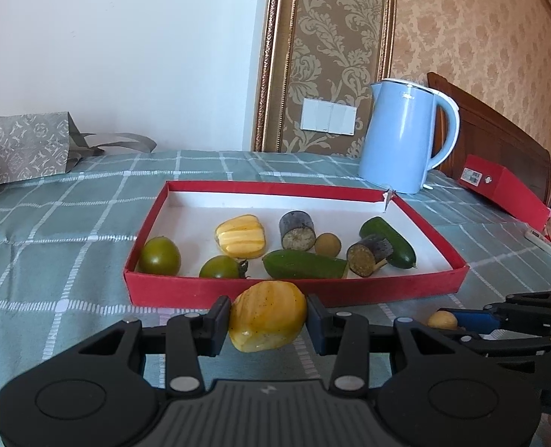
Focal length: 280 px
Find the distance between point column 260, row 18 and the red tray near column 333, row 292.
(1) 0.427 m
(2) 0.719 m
(2) 0.719 m
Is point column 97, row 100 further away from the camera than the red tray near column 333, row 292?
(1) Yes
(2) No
(1) Yes
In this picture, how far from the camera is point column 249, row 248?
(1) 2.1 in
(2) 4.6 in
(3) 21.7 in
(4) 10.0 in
(4) 10.0 in
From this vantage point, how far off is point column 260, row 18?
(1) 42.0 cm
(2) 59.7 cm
(2) 59.7 cm
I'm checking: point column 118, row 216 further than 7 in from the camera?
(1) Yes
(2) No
(1) Yes
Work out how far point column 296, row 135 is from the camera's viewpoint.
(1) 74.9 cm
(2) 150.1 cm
(1) 74.9 cm
